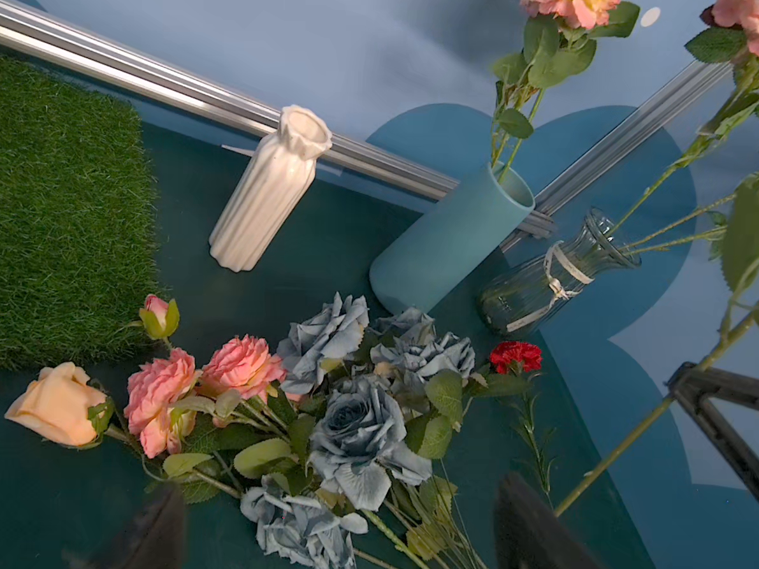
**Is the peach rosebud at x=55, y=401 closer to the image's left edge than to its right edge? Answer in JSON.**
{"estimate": "yes"}

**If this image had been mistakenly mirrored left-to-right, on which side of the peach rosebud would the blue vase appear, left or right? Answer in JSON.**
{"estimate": "left"}

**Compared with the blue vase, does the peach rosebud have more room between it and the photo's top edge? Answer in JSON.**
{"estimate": "yes"}

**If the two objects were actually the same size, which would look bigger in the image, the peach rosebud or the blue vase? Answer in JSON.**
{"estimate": "the peach rosebud"}

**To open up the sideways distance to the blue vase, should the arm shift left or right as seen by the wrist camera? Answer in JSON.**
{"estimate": "left"}

